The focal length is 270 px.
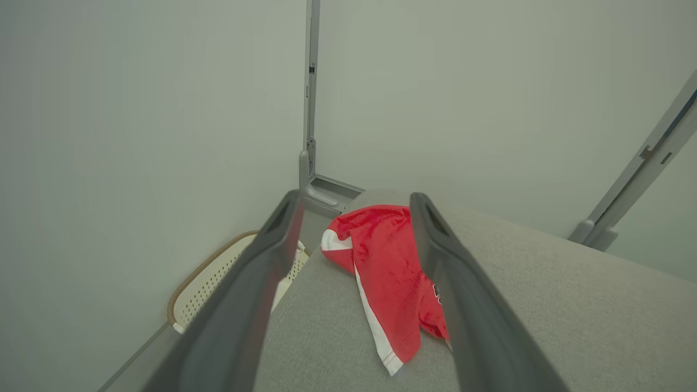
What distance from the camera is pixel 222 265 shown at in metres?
0.653

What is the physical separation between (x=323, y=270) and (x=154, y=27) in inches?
16.88

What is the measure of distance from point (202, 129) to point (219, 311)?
522mm

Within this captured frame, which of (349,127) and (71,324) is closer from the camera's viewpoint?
(71,324)

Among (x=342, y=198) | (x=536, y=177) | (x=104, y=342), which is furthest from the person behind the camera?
(x=342, y=198)

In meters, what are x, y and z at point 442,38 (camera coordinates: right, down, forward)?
(0.255, -0.405, 0.715)

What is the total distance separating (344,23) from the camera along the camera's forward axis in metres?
0.782

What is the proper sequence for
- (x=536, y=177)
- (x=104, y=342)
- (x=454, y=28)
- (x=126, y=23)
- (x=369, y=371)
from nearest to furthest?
(x=369, y=371) < (x=126, y=23) < (x=104, y=342) < (x=454, y=28) < (x=536, y=177)

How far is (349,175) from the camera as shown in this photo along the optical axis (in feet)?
3.465

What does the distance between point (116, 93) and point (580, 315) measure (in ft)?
2.352

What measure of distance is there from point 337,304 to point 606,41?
2.736ft

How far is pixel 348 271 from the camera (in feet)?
1.334

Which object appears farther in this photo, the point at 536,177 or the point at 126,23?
the point at 536,177

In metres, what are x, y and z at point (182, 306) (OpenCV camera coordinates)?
(-0.350, 0.251, 0.550)

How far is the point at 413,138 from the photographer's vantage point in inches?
34.79

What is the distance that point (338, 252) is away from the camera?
0.402 meters

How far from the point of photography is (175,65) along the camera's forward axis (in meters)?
0.408

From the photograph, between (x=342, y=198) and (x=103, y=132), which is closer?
(x=103, y=132)

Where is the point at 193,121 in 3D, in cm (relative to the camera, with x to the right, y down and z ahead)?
(-27.9, -12.0, 47.2)

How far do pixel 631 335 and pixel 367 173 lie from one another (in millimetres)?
789

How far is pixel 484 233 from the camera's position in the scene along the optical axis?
0.492 m

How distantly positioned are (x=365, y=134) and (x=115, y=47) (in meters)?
0.712

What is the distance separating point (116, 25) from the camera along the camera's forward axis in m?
0.318
